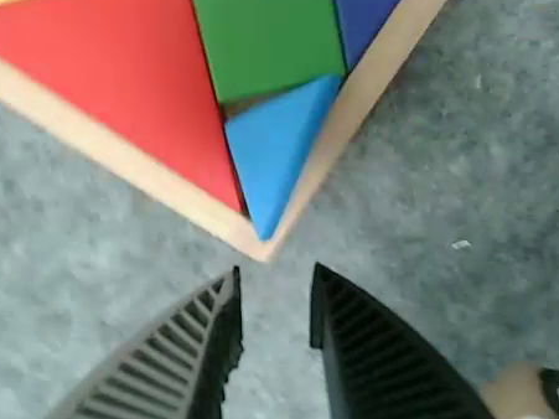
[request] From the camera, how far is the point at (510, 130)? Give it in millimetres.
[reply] I'd estimate 155mm.
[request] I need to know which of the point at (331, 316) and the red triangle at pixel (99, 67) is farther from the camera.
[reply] I think the red triangle at pixel (99, 67).
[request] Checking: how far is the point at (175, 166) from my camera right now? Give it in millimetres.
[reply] Around 162mm.
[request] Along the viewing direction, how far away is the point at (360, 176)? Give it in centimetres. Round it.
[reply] Roughly 16cm from the viewpoint.
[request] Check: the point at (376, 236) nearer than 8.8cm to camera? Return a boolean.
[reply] False
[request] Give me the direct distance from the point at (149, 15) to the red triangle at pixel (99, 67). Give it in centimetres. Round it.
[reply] ~2cm
